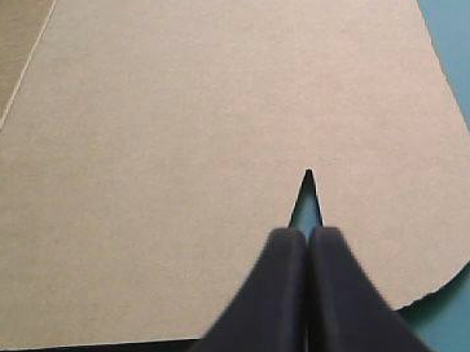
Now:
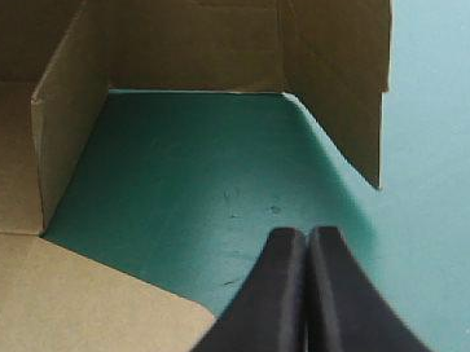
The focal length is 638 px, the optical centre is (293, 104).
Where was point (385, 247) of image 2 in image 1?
hidden
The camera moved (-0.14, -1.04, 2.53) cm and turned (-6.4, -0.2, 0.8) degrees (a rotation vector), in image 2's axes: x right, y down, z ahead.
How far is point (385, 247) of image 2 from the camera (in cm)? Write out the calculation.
Same point in image 1: hidden, so can't triangulate
Estimated depth ≈ 29.1 cm
